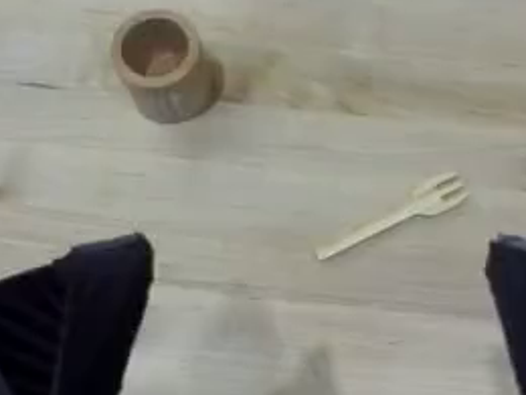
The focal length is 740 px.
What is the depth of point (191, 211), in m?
0.504
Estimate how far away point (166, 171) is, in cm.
51.3
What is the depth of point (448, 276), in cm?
48.9
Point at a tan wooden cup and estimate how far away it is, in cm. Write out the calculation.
Position in the image: (158, 61)
Opposite edges: (132, 16), (198, 116)
Size in pixels = sqrt((198 - 132)^2 + (116 - 16)^2) = 120 px
Real size: about 7.9 cm
Distance = focal length * real size / size in pixels = 740 * 7.9 / 120 = 48.7 cm
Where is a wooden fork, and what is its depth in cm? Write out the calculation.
Position in the image: (393, 219)
Opposite edges: (315, 256), (462, 182)
Size in pixels = sqrt((462 - 315)^2 + (256 - 182)^2) = 165 px
Real size: about 11.2 cm
Distance = focal length * real size / size in pixels = 740 * 11.2 / 165 = 50.2 cm
